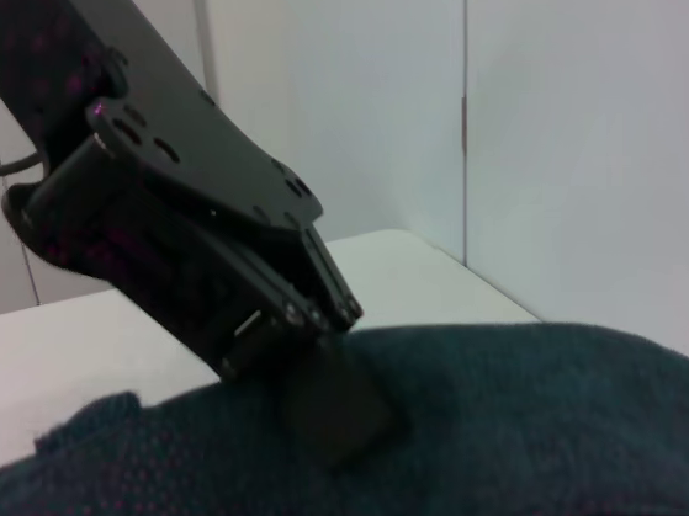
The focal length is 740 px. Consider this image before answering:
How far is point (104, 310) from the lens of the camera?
0.64 metres

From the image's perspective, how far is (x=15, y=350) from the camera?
58.8cm

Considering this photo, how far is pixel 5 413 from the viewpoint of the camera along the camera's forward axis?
51.7cm

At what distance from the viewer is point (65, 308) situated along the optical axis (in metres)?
0.64

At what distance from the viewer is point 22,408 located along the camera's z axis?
521 mm
